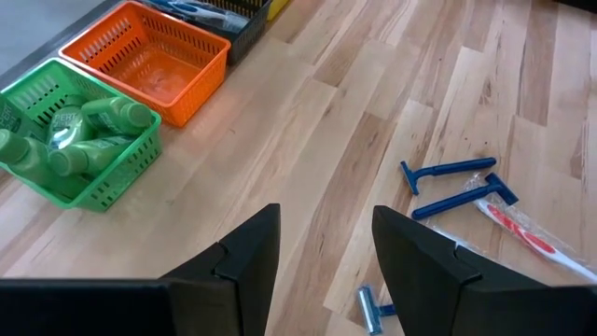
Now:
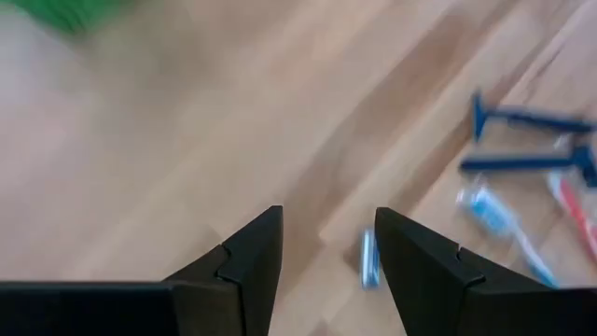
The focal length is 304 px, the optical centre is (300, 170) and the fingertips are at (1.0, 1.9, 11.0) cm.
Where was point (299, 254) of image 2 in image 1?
[313, 322]
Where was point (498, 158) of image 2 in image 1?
[436, 202]
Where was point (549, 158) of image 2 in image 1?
[472, 191]
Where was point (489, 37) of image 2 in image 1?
[396, 123]
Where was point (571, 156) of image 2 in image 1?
[486, 185]
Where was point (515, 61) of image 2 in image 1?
[421, 132]
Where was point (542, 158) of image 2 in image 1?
[467, 192]
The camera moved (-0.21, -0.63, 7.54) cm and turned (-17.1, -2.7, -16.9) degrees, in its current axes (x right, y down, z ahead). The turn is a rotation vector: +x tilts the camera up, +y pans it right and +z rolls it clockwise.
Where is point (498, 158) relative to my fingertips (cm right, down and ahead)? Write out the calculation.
Match in image 1: (436, 202)
Lens distortion: small
With the camera's turn undone = (436, 202) rotated by (17.1, 2.7, 16.9) degrees = (450, 153)
Disparity in x = 450 - 498 = -48 px
Pixels from centre = 450 - 300 = 150 px
Depth = (focal length · move right - pixels from centre · move ahead) / disparity = (304 · (-0.21) - 150 · 7.54) / (-48) = (-63.84 - 1131) / (-48) = -1194.84 / (-48) = 24.9 cm
Right of the camera ≈ 16.5 cm
Down from the camera ≈ -1.0 cm
Offset = (right, down, depth) - fingertips = (16.5, -1.0, 24.9) - (1.0, 1.9, 11.0) = (15.5, -2.9, 13.9) cm
If I closed now, would that point be between the fingertips? no
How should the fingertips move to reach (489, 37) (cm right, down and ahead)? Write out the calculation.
Match in image 1: (396, 123)
Lens distortion: small
With the camera's turn undone = (396, 123) rotated by (17.1, 2.7, 16.9) degrees = (445, 59)
Disparity in x = 445 - 489 = -44 px
Pixels from centre = 445 - 300 = 145 px
Depth = (focal length · move right - pixels from centre · move ahead) / disparity = (304 · (-0.21) - 145 · 7.54) / (-44) = (-63.84 - 1093.3) / (-44) = -1157.14 / (-44) = 26.3 cm
Right of the camera ≈ 16.6 cm
Down from the camera ≈ -11.7 cm
Offset = (right, down, depth) - fingertips = (16.6, -11.7, 26.3) - (1.0, 1.9, 11.0) = (15.6, -13.6, 15.3) cm
If I closed now, would that point be between the fingertips? no
